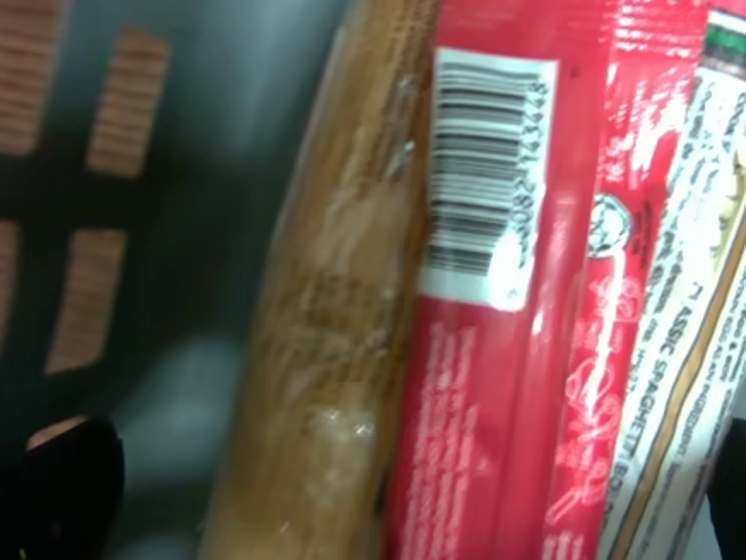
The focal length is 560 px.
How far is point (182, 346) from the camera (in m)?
0.125
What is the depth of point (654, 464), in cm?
7.0
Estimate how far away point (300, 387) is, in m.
0.071
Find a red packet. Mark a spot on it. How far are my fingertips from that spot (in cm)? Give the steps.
Where the fingertips would meet: at (400, 450), depth ≈ 9.5 cm
Red packet: at (524, 35), depth ≈ 6.4 cm
Forward = object depth - fingertip depth = 6.4 - 9.5 = -3.1 cm
Right of the fingertips ≈ 1.5 cm
Down from the fingertips ≈ -5.9 cm
Distance = sqrt(forward^2 + right^2 + down^2) = sqrt((-3.1)^2 + 1.5^2 + (-5.9)^2) = 6.8 cm
